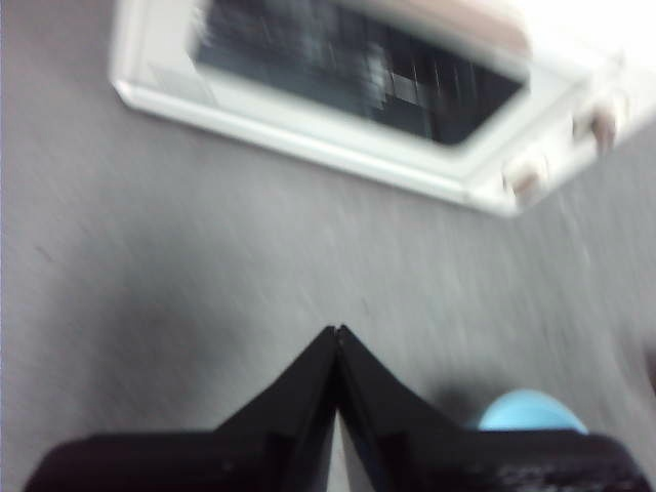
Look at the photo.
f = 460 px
Question: Give the along-axis distance from the fingertip plane to the oven at pixel (358, 91). No need to be exact.
Answer: 24 cm

Question: Say whether the oven at pixel (358, 91) is left of the gripper.
Answer: No

Question: Estimate the vertical offset, in the tool frame, from the end-effector axis to the oven at pixel (358, 91). No need to be exact.
Answer: Up 6 cm

